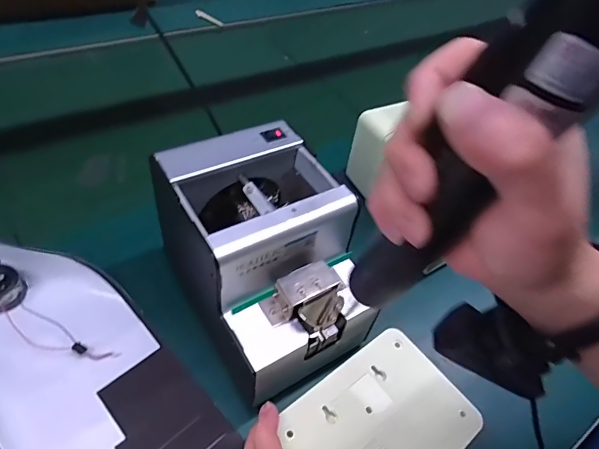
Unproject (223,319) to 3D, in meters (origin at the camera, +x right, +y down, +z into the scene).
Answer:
(-0.058, 0.072, 0.332)

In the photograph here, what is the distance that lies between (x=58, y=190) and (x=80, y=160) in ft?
0.20

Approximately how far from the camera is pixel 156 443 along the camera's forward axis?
34.2 centimetres

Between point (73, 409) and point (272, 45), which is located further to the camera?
point (272, 45)

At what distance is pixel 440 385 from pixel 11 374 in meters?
0.35

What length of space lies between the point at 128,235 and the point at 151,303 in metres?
0.10

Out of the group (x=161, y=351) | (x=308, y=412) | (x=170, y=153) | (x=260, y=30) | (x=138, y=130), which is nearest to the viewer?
(x=308, y=412)

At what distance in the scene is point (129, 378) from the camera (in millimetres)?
373

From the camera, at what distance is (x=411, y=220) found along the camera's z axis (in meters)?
0.19

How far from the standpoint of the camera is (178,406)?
364mm

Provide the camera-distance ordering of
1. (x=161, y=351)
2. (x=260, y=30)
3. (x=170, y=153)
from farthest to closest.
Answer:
(x=260, y=30) > (x=161, y=351) > (x=170, y=153)

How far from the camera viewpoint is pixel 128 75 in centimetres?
71.9

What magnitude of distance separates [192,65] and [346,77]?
27.6cm

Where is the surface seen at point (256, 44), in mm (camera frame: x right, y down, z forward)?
(-77, -324, 778)

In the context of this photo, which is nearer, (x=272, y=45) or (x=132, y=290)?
(x=132, y=290)

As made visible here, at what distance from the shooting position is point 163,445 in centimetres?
34.0

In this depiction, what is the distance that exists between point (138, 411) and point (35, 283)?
0.543 ft

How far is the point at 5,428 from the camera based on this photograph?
0.33m

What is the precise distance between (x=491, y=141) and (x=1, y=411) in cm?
39.0

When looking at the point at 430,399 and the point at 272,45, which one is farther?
the point at 272,45

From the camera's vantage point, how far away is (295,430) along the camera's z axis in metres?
0.31

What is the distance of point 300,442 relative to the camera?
30.7 cm

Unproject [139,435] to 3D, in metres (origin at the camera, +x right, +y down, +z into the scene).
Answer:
(-0.126, 0.166, 0.344)
